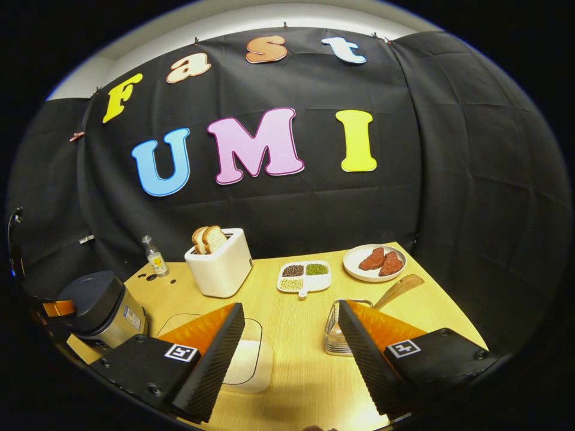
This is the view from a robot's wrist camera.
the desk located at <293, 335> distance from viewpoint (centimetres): 33
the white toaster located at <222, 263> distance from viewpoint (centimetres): 48
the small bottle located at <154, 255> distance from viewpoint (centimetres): 59
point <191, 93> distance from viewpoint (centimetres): 59
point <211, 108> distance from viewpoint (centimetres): 63
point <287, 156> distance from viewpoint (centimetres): 72
